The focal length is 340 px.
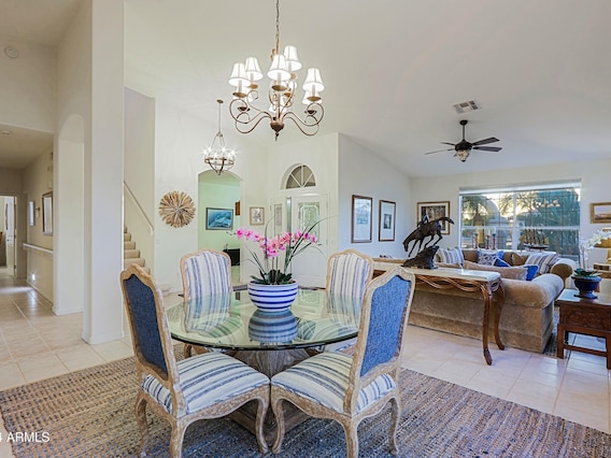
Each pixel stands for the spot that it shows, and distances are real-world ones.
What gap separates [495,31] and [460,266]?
114 inches

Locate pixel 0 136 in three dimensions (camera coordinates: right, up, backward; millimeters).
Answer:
(-4291, 1313, -4906)

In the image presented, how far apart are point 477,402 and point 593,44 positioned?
3.47 metres

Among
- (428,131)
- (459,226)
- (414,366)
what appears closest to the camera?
(414,366)

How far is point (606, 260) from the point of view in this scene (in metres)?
5.57

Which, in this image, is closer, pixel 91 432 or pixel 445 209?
pixel 91 432

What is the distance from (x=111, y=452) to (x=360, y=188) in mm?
5934

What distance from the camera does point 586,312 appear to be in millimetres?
2946

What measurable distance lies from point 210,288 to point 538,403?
2645 mm

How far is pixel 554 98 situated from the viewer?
13.7 ft

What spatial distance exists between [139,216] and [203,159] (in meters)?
1.65

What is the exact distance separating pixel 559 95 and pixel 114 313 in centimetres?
585

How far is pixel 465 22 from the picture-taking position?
3.23 meters

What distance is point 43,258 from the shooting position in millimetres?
5757

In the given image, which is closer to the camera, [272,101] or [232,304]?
[232,304]

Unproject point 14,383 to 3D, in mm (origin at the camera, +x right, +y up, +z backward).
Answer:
(-2259, -1201, -2704)

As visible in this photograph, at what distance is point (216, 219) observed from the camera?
9.97 m

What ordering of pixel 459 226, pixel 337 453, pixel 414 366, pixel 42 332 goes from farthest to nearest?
pixel 459 226
pixel 42 332
pixel 414 366
pixel 337 453

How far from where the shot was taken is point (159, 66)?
16.6 ft

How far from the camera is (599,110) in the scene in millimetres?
4279

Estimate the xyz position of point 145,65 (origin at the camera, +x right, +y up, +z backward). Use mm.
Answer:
(-2366, 2440, -5094)

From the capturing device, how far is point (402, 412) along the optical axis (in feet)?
7.23

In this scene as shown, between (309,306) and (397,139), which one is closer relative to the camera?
(309,306)
